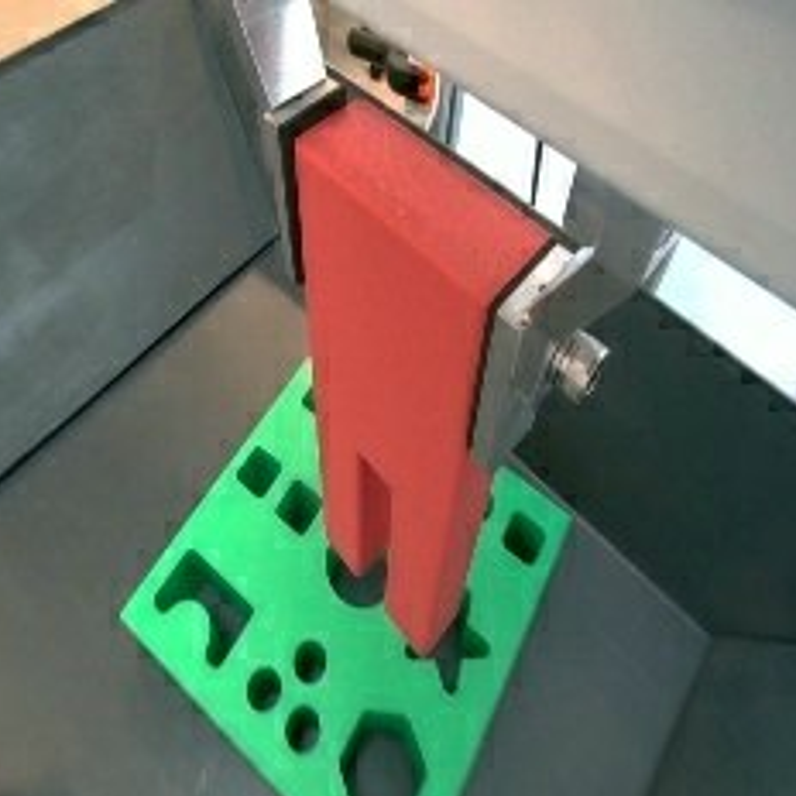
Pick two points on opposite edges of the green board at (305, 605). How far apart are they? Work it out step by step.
Physical size ≈ 23.5 cm
Opposite edges: (175, 536), (493, 705)
Size in pixels = √((493 − 175)² + (705 − 536)²) = 360 px
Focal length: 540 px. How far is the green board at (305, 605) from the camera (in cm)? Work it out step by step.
Distance = focal length × physical size ÷ size in pixels = 540 × 23.5 ÷ 360 = 35.2 cm
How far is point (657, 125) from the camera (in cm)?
6.7
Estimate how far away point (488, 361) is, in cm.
11.5
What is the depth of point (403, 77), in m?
0.46
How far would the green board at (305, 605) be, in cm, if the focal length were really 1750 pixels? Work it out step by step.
Distance = focal length × physical size ÷ size in pixels = 1750 × 23.5 ÷ 360 = 114.2 cm
